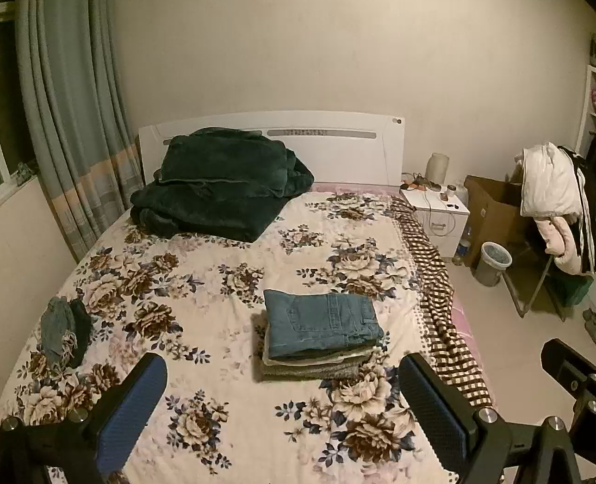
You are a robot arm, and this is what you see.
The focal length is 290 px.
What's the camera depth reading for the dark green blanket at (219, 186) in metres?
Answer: 1.307 metres
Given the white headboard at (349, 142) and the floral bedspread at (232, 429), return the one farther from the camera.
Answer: the white headboard
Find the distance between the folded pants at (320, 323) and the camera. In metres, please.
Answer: 0.713 metres
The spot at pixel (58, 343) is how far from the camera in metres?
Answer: 0.664 metres
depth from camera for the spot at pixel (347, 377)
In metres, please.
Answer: 0.712 metres
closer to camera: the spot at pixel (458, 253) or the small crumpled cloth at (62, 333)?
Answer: the small crumpled cloth at (62, 333)
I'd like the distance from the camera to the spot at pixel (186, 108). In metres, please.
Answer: 1.603 metres
